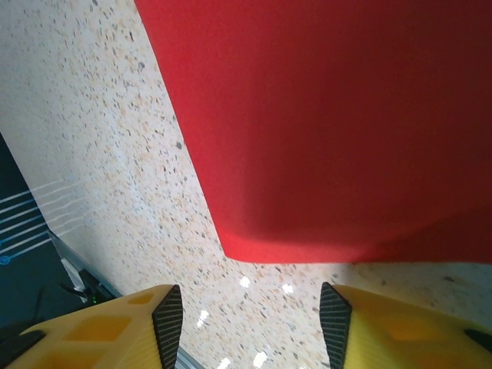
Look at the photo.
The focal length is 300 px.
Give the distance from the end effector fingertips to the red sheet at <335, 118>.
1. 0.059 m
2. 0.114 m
1.
